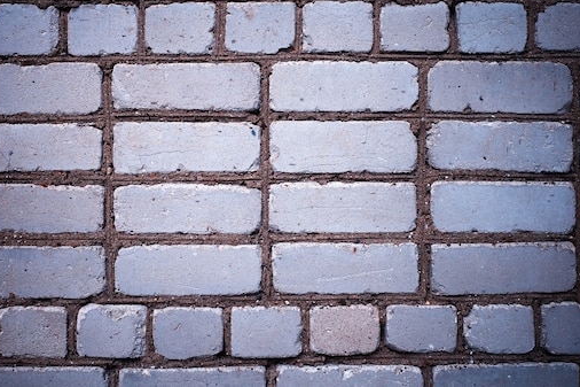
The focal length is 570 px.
How far from the camera would you say the gray brick at (187, 86) is? (Unit: m) Digits only. Answer: 0.935
How far off is the spot at (327, 105) from whoever took this picture? (Unit: m) Digits only. Answer: 0.936
How far is the spot at (155, 82) from me, looking through this camera? (Unit: m) Digits only. Answer: 0.936
Looking at this photo, what's the depth of the spot at (38, 113)? (Unit: m) Digits only. Answer: 0.938
